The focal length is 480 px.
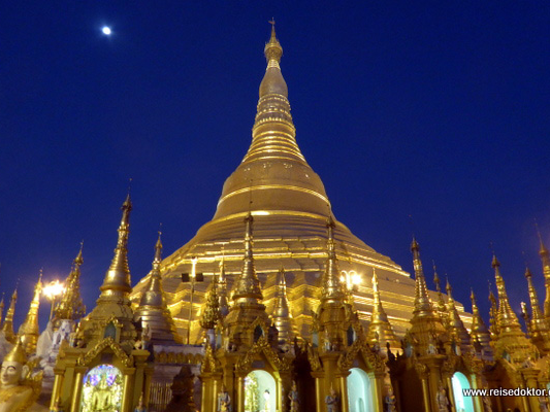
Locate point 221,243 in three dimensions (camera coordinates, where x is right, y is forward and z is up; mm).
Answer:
(-2934, 26125, -2062)

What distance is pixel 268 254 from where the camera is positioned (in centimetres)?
2477

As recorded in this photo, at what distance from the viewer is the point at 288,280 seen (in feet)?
72.7

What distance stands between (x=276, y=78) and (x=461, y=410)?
34.7 m

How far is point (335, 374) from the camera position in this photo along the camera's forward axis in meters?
10.4

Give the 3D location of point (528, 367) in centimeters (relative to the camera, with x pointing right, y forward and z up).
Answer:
(728, 1365, -463)

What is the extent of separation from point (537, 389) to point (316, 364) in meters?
7.16

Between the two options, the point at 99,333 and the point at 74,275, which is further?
the point at 74,275

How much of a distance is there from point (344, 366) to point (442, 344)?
117 inches

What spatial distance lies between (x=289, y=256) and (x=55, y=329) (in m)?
11.6

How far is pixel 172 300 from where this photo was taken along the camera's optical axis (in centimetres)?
2145

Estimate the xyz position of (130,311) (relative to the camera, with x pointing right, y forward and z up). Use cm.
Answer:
(-343, 1136, -251)

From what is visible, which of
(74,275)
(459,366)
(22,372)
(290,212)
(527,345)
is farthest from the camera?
(290,212)

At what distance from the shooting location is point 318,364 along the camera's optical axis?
1058 cm

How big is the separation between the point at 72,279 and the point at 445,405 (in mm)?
14319

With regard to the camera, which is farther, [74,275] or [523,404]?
[74,275]

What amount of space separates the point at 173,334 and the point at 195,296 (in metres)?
4.48

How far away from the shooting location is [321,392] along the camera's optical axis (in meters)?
10.4

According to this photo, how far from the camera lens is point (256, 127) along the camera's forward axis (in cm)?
3885

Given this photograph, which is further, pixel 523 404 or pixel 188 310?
pixel 188 310

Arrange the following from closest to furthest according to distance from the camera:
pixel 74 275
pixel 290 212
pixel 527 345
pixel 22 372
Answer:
1. pixel 22 372
2. pixel 527 345
3. pixel 74 275
4. pixel 290 212

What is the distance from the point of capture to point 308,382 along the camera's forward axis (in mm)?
11136

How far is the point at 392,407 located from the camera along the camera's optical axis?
10.6 meters
